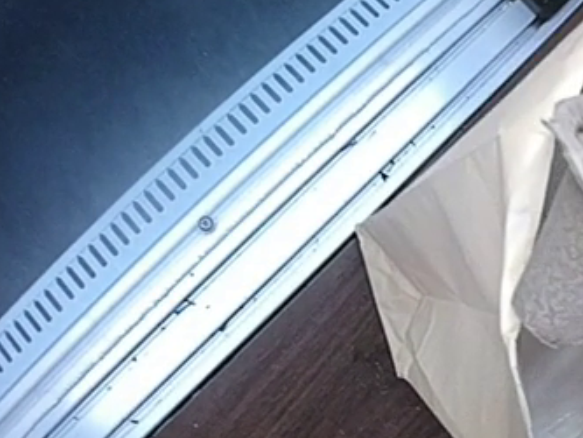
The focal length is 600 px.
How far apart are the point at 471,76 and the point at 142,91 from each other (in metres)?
0.242

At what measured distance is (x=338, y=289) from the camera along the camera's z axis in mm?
400

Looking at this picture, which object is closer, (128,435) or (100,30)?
(128,435)

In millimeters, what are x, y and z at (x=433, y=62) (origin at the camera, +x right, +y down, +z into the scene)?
(104, -116, 419)

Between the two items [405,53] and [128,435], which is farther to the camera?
[405,53]

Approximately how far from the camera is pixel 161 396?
0.388 m

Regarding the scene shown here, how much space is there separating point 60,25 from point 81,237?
0.160 m

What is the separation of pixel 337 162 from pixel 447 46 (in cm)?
12.4

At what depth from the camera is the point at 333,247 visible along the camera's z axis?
1.320 ft

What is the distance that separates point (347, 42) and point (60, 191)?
23.3 cm

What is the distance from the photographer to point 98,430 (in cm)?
38.4

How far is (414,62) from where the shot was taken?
418mm

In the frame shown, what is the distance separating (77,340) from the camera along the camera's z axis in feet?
1.277

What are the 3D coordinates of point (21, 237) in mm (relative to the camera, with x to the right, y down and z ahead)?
(-192, 16, 395)

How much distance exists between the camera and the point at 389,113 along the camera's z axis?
413mm

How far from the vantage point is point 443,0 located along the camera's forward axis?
425mm

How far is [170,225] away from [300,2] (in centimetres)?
18.7

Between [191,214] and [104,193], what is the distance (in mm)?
64

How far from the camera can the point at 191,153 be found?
0.406 meters

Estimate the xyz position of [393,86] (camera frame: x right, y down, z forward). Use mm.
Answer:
(72, -95, 416)

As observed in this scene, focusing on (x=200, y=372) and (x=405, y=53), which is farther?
(x=405, y=53)
